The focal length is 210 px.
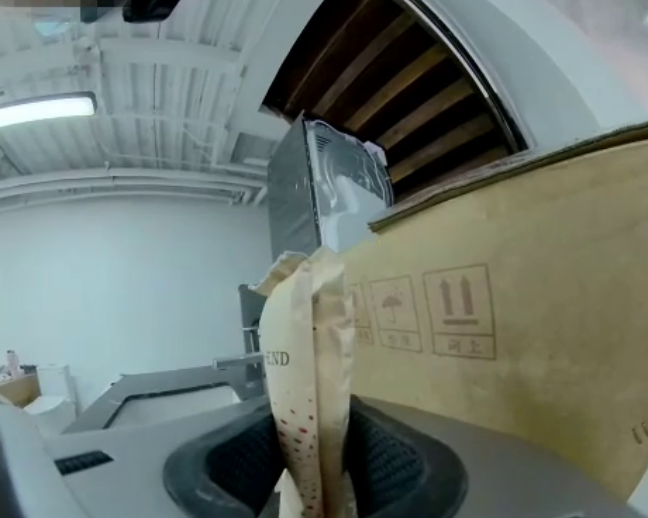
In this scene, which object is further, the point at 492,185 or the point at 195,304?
the point at 195,304

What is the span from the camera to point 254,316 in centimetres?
225.2

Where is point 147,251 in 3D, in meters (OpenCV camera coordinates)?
(-1.954, -0.147, 1.963)

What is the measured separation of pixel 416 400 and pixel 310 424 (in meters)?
0.159

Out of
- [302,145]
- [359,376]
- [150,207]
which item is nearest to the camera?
[359,376]

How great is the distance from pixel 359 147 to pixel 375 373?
3.992 feet

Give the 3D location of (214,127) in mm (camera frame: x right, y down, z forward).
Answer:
(-988, -1255, 1731)

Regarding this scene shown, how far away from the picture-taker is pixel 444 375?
14.7 centimetres

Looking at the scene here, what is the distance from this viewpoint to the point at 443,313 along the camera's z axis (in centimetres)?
14.9

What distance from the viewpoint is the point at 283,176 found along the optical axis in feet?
3.676

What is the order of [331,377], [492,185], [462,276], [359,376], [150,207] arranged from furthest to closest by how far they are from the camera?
1. [150,207]
2. [359,376]
3. [462,276]
4. [492,185]
5. [331,377]

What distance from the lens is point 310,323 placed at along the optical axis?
0.245 feet

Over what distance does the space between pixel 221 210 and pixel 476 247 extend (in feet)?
9.497

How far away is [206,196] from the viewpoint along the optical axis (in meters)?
2.380

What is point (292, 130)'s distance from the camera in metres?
1.060

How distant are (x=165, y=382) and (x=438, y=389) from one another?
0.781 m

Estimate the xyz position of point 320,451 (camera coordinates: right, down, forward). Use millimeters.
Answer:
(-1, 80, 68)

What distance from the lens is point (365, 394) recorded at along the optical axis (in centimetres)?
23.3

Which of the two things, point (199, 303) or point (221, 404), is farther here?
point (199, 303)

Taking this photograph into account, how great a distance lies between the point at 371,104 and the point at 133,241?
2671mm

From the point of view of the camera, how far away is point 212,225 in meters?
2.459

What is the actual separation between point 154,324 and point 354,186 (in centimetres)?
233.4

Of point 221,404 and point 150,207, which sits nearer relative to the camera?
point 221,404
